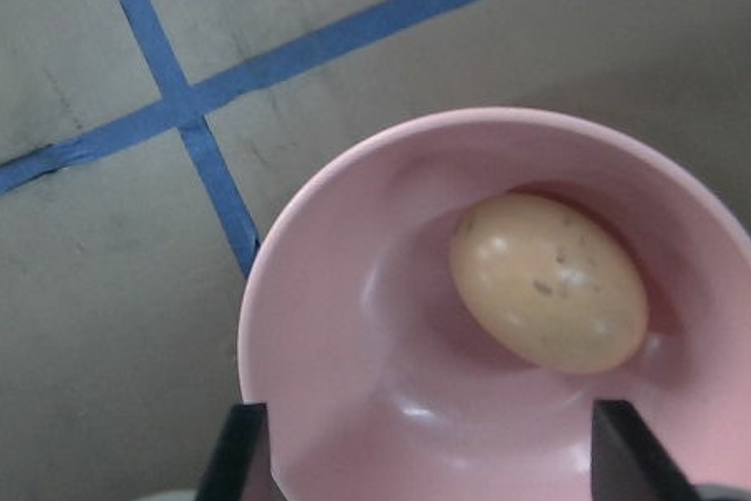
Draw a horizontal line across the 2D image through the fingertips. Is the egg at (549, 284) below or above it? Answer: Above.
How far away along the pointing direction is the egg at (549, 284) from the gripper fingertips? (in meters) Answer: 0.047
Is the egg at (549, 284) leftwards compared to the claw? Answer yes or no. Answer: No.
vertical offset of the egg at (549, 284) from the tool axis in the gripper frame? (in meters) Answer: up: 0.021
